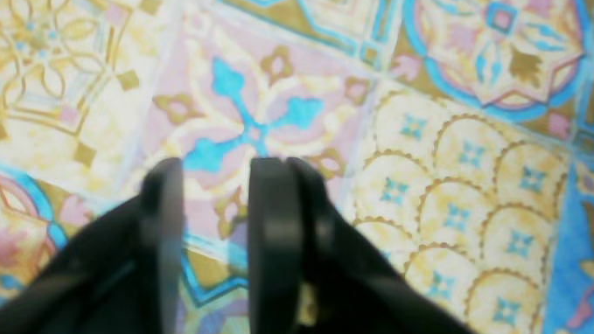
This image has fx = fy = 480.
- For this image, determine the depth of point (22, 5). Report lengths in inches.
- Around 6.9 inches
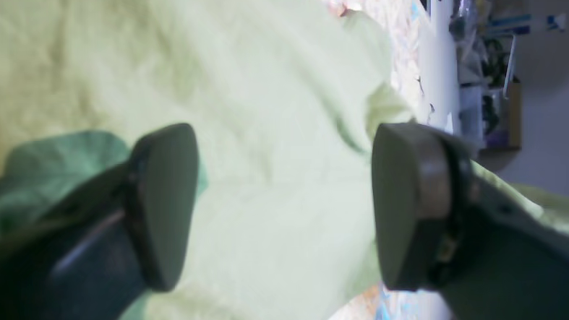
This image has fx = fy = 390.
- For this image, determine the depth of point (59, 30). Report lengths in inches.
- Around 5.6 inches
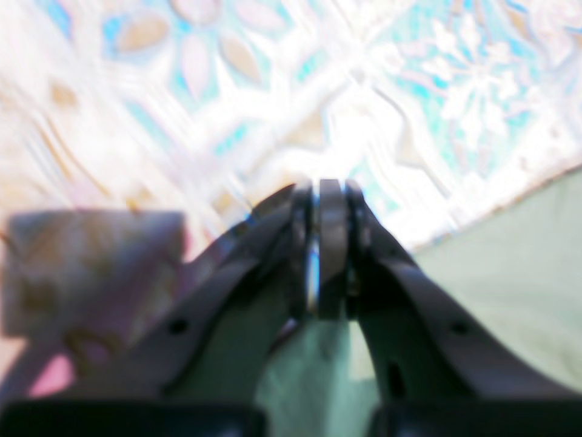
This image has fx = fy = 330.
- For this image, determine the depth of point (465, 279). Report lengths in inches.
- Around 5.0 inches
